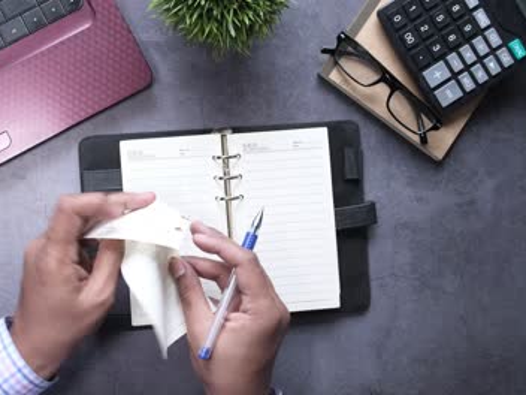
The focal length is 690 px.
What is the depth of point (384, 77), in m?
0.810
